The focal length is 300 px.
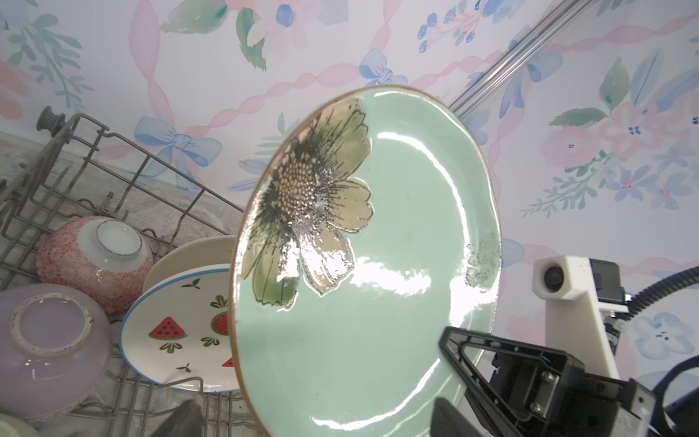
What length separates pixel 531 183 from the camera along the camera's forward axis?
707 millimetres

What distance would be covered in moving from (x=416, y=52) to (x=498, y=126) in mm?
276

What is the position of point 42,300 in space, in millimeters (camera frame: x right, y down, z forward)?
(-251, 62, 214)

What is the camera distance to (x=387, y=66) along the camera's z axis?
2.049ft

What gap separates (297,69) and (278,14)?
0.09m

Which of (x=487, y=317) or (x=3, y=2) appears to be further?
(x=3, y=2)

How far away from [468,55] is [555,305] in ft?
1.99

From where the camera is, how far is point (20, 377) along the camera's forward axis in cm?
18.6

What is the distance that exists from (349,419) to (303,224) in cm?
10.8

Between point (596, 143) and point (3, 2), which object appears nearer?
point (3, 2)

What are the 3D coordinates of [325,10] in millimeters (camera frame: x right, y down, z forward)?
(-41, -297, 485)

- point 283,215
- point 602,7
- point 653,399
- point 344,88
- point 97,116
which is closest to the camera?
point 283,215

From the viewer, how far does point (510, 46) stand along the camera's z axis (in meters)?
0.76

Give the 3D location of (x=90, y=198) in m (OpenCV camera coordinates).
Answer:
(-0.362, -0.027, 0.384)

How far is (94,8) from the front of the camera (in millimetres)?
337

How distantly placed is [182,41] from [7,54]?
0.19m

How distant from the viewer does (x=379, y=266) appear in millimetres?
179

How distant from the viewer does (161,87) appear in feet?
1.41

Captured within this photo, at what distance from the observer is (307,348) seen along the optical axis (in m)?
0.14

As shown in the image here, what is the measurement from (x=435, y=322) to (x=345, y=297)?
0.281 ft

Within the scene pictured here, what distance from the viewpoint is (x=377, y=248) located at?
176mm

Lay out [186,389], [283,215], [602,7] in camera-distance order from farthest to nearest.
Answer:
[602,7] > [186,389] > [283,215]

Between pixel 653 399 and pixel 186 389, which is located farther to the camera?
pixel 186 389
